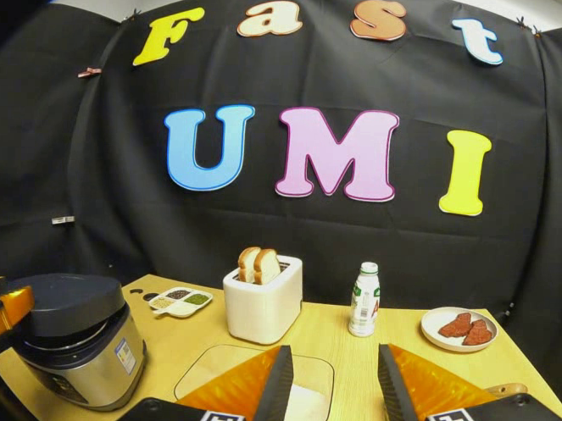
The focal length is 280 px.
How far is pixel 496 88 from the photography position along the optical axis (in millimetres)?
667

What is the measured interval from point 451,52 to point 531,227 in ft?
2.659

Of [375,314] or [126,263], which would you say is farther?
[126,263]

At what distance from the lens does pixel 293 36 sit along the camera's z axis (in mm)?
781

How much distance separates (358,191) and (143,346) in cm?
72.7

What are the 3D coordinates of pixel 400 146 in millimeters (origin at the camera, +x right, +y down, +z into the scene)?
(359, -230, 760)

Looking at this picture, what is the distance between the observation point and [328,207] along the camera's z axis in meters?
0.819

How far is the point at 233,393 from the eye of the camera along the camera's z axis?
8.7cm

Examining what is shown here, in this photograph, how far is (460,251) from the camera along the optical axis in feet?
2.451

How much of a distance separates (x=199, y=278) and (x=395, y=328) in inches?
26.26

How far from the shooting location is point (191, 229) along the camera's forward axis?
906mm

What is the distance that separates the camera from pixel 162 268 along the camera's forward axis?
89.7 cm

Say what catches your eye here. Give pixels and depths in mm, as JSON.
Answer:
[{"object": "table", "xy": [342, 340], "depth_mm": 552}]

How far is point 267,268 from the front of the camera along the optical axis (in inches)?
22.90

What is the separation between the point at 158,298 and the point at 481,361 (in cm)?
85.5

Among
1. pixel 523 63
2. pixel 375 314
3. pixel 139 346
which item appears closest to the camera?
pixel 139 346

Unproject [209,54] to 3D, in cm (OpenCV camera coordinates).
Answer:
(-28.0, -61.5, 78.6)

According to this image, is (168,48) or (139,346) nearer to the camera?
(139,346)
